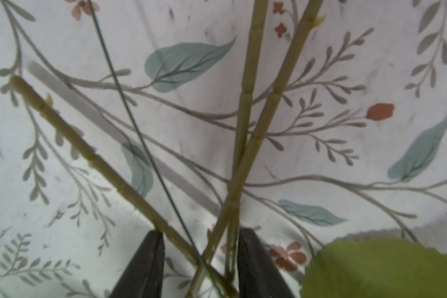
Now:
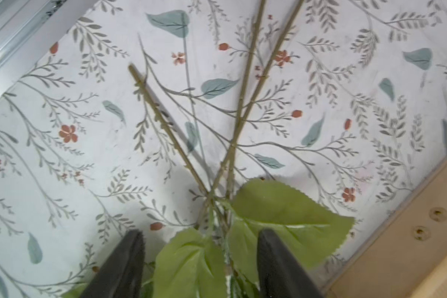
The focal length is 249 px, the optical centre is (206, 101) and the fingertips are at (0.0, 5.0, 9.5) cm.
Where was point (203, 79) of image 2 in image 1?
[148, 48]
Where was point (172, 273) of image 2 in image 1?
out of view
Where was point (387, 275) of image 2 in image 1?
out of view
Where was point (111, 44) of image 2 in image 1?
out of view
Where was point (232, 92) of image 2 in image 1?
[221, 73]
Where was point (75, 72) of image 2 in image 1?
out of view
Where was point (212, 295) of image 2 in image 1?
out of view
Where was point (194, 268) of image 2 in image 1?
out of view
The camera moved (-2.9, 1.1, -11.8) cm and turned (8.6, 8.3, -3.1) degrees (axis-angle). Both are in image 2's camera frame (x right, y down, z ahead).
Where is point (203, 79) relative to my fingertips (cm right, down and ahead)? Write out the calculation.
Match in image 1: (148, 48)
Lens distortion: small
Corrected for the turn = (148, 48) rotated by (-8.6, -8.3, 3.1) degrees = (112, 81)
Parallax in x = 112 - 203 = -91 px
Pixels from centre = 112 - 206 = -94 px
Depth = (focal length * move right - pixels from centre * move ahead) / parallax = (249 * (-2.9) - (-94) * (-11.8)) / (-91) = (-722.1 - 1109.2) / (-91) = -1831.3 / (-91) = 20.1 cm
Right of the camera = (x - centre x) * depth / focal length = (203 - 206) * 20.1 / 249 = -0.2 cm
Down from the camera = (y - centre y) * depth / focal length = (79 - 101) * 20.1 / 249 = -1.8 cm
From the fingertips = (right, down, depth) - fingertips = (-0.2, -1.8, 20.1) - (0.0, 5.0, 9.5) = (-0.2, -6.8, 10.6) cm
Between the fingers? no
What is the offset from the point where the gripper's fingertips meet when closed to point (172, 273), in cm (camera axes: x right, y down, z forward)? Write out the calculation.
Match in image 1: out of view, so can't triangulate
Depth ~ 16.9 cm
Right of the camera ~ -2.3 cm
Down from the camera ~ 10.9 cm
From the fingertips = (right, down, depth) - fingertips = (-2.3, 10.9, 16.9) - (0.0, 5.0, 9.5) = (-2.3, 5.9, 7.4) cm
Between the fingers? no
